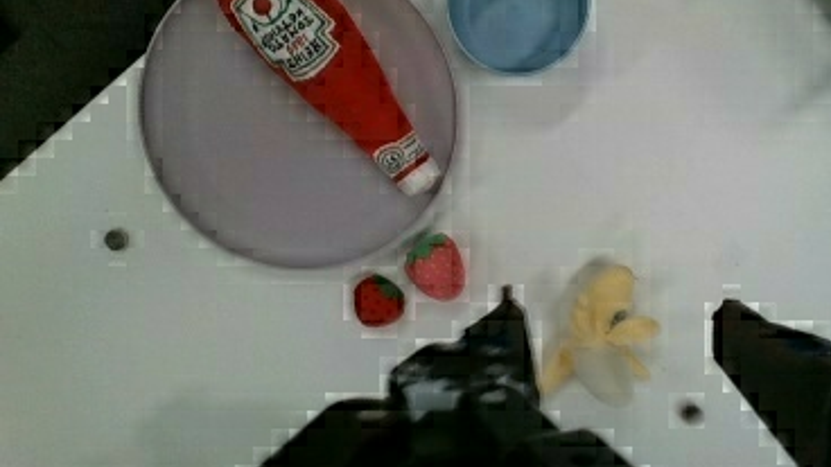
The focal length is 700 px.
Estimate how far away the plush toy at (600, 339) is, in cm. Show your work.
Physical size ≈ 10.9 cm
Edges: (590, 392), (617, 261)
Apparent size = sqrt((617 - 590)^2 + (392 - 261)^2) = 134 px
Distance from the camera = focal length * physical size / apparent size = 700 * 10.9 / 134 = 56.9 cm
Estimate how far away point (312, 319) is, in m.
0.573
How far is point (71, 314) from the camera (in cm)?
56.9
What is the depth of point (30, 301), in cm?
56.8
